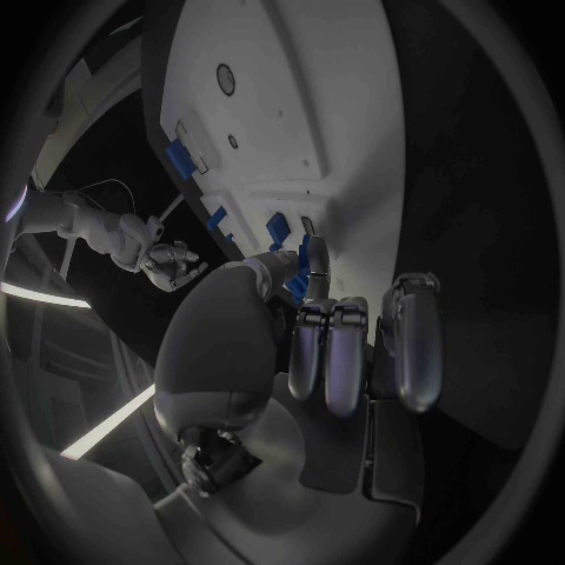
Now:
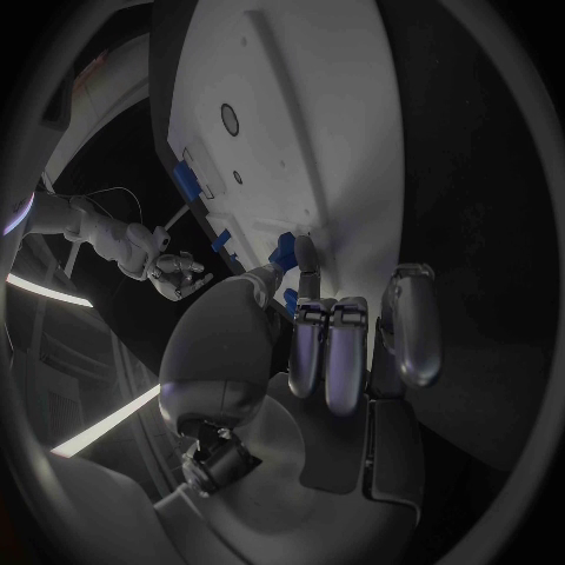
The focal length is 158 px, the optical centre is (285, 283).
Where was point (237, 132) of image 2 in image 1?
[232, 91]
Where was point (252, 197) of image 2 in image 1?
[248, 161]
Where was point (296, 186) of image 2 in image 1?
[295, 137]
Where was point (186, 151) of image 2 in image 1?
[179, 124]
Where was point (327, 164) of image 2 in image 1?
[328, 111]
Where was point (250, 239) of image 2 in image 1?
[246, 214]
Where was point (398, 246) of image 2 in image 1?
[405, 194]
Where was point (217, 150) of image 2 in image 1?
[211, 117]
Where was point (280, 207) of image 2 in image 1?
[278, 166]
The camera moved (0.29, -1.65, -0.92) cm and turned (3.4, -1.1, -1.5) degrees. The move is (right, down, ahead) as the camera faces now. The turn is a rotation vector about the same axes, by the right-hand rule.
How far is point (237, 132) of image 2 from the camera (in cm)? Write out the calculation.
Same point in image 1: (232, 91)
Lens distortion: too large to triangulate
Depth by eye ~ 9.4 cm
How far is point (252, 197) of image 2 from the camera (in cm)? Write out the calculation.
Same point in image 1: (248, 161)
Lens distortion: too large to triangulate
Depth by eye ~ 14.2 cm
